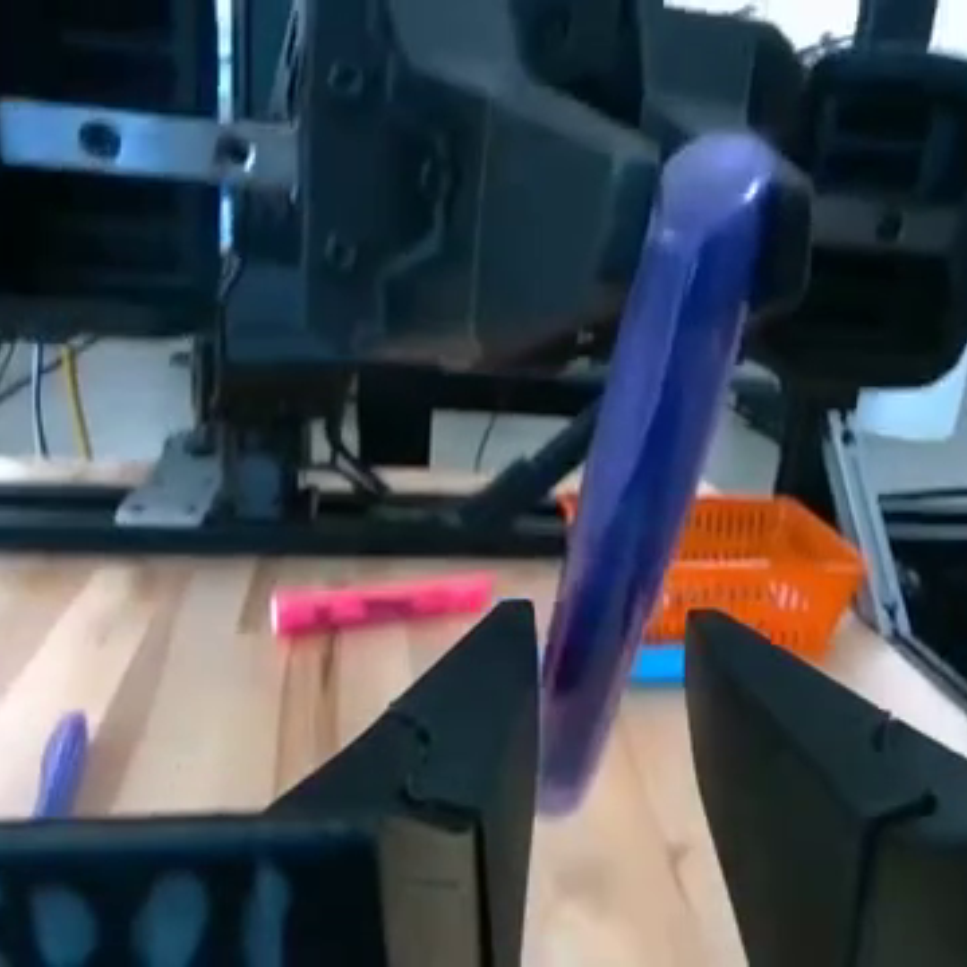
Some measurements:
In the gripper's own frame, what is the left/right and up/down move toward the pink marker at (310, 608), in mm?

130 to the left, then 153 down

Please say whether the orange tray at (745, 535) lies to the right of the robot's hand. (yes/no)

Yes

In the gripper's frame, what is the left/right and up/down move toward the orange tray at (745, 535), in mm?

113 to the right, then 153 down

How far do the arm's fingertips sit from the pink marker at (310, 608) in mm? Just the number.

363

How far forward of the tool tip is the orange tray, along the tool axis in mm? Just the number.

400

